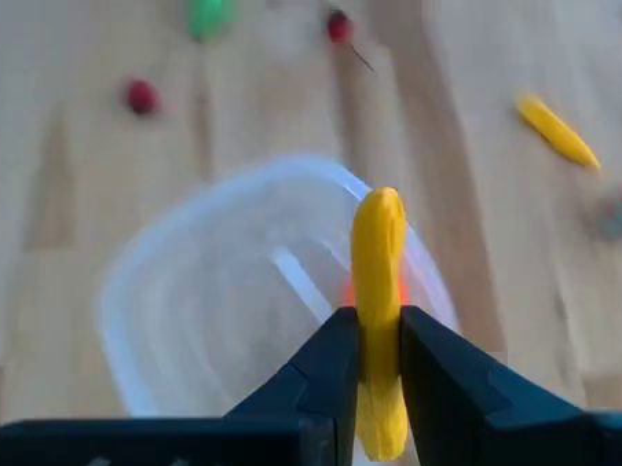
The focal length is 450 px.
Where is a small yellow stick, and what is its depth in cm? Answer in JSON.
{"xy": [541, 117], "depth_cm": 31.1}
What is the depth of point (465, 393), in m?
0.07
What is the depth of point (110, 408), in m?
0.26
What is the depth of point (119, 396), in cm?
26.5
